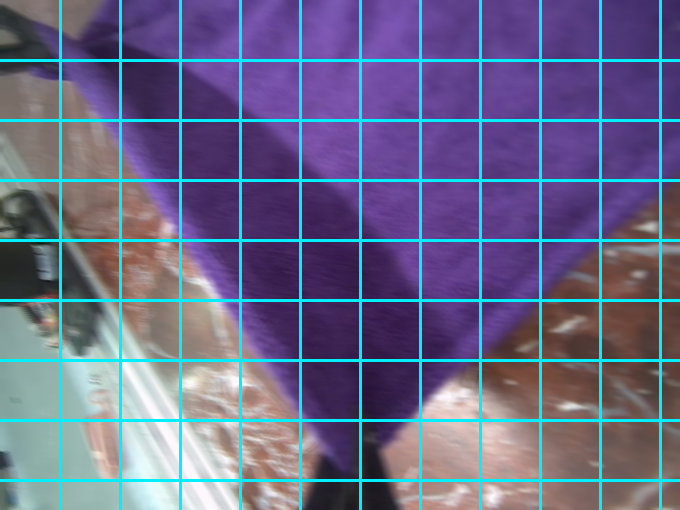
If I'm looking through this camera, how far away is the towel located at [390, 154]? Its depth is about 0.115 m.
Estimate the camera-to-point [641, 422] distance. Point [641, 422] sits about 0.091 m away.
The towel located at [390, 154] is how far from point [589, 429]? Looks like 0.118 m.
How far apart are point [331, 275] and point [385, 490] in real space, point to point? 0.076 m
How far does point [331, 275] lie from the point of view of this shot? 0.125 m or so.
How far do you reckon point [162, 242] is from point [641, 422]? 0.272 m or so.
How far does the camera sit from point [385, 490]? About 0.061 m from the camera.
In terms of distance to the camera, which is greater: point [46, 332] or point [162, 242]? Point [46, 332] is the more distant one.
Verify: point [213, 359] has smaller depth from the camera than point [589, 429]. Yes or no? no
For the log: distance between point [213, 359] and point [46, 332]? Roughly 0.263 m.
